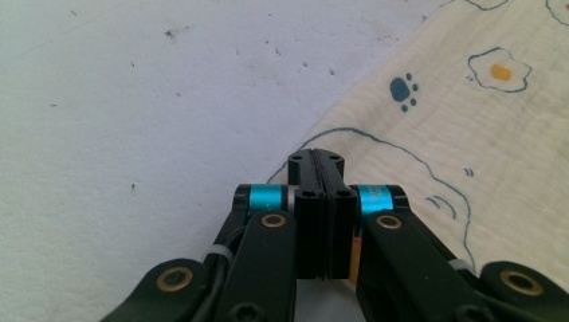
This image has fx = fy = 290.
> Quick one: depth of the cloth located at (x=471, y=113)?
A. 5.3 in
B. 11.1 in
A.
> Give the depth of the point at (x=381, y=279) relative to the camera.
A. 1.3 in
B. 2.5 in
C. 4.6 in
B.
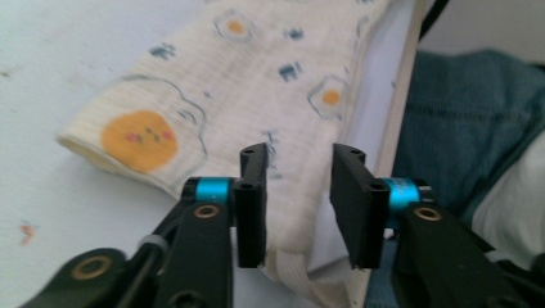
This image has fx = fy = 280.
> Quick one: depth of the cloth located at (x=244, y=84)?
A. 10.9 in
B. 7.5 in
B.
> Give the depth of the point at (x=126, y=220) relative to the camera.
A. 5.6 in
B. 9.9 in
A.
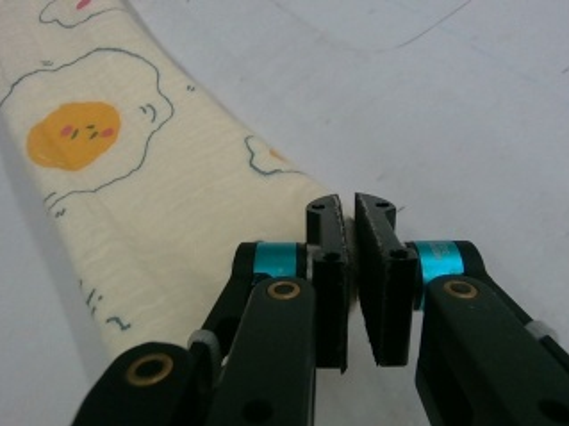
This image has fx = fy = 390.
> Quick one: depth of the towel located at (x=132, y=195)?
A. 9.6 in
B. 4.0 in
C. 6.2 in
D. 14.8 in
C.
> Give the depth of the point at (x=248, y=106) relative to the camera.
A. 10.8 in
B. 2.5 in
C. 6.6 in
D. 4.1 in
C.
